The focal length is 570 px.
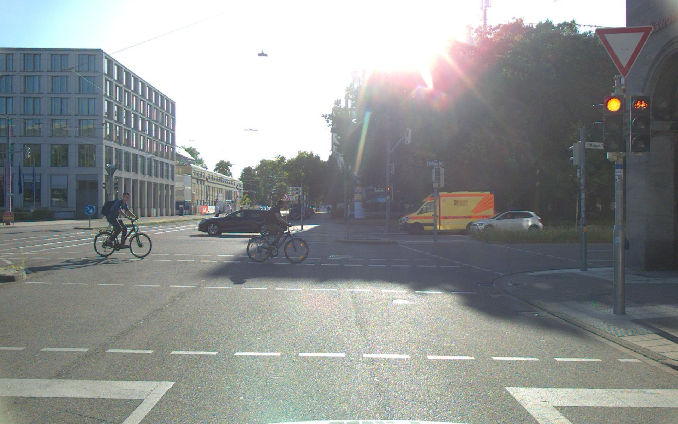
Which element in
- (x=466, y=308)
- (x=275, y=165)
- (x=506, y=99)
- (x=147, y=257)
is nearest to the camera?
(x=466, y=308)

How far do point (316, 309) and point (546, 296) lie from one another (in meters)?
4.49

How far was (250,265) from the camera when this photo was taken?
1558 cm

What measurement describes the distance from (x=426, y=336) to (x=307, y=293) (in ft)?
12.7

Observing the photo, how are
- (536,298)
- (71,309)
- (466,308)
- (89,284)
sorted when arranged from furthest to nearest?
(89,284), (536,298), (466,308), (71,309)

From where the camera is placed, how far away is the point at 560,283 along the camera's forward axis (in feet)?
39.4

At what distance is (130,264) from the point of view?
15.1 metres

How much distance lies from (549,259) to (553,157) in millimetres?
26884

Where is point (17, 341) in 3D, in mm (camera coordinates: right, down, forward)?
(-3780, 1468, 6595)

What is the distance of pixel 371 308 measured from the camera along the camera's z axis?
9379mm

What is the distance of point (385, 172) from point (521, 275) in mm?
31480

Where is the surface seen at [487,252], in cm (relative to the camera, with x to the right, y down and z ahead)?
(510, 148, 2039)

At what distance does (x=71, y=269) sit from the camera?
44.9 feet

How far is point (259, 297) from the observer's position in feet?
33.4

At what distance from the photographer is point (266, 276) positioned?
13185 mm

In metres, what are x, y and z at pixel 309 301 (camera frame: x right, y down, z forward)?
(-0.60, 1.52, 9.79)

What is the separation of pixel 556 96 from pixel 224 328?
4110 cm

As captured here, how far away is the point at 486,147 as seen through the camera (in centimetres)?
4247

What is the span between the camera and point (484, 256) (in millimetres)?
19084

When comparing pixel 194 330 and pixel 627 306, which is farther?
pixel 627 306

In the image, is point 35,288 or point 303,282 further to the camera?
point 303,282

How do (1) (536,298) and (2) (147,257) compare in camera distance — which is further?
(2) (147,257)

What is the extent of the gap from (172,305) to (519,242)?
1824cm
